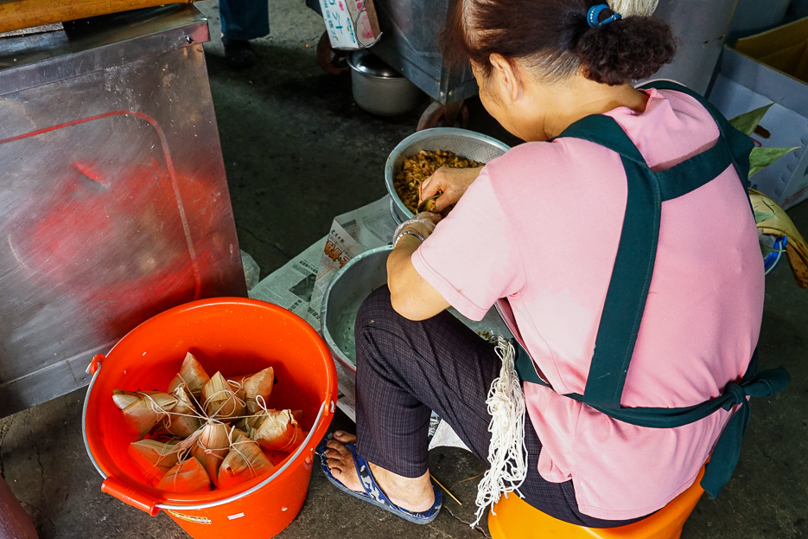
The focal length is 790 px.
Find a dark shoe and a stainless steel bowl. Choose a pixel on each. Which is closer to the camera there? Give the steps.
Dark shoe: pixel (374, 488), depth ≈ 136.6 cm
Stainless steel bowl: pixel (355, 295), depth ≈ 157.0 cm
Depths: 136.6 < 157.0
Closer: dark shoe
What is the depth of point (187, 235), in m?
1.30
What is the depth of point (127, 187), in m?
1.18
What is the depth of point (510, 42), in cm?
93.8
